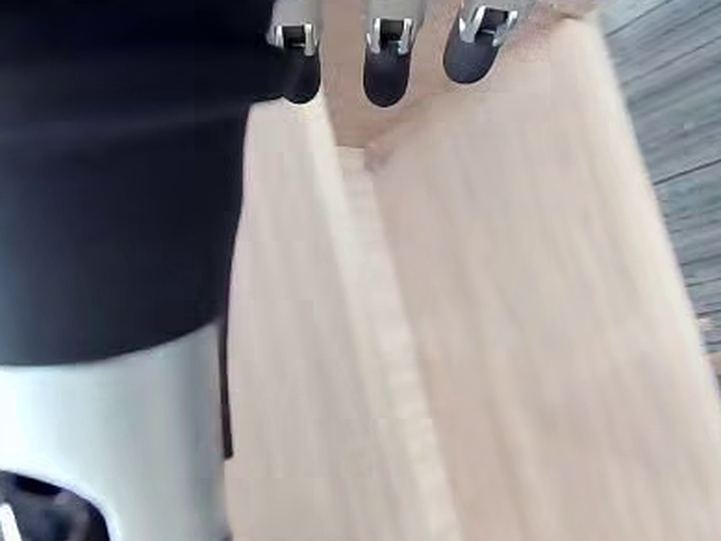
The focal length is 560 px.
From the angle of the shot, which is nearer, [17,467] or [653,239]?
[17,467]

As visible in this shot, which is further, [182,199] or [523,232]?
[523,232]

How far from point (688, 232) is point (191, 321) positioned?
66.8cm

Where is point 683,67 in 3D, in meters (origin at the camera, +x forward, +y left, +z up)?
(0.608, -0.333, 0.213)

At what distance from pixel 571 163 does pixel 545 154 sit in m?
0.03

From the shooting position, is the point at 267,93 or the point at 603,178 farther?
the point at 603,178

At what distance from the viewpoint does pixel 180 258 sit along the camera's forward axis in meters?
0.06

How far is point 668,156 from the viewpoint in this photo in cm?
63.0

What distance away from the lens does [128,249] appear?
58 millimetres

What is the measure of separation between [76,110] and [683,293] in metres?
0.68

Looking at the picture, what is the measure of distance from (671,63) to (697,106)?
5.4 cm

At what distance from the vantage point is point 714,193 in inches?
23.77

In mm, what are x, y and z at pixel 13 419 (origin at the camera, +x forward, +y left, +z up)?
(60, 39, -17)

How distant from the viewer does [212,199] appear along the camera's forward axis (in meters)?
0.06

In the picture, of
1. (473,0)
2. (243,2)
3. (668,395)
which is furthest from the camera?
(668,395)

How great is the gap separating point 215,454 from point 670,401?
626 millimetres

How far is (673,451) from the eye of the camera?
0.60 m

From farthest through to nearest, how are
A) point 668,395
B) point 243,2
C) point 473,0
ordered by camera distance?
point 668,395 → point 473,0 → point 243,2

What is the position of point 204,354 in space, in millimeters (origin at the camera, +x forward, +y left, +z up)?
(69, 20, -11)

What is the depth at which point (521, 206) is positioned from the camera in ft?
2.24

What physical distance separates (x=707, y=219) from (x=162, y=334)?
2.186 ft

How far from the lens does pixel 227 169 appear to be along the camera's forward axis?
0.215 feet

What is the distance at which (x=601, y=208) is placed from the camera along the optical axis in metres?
0.63
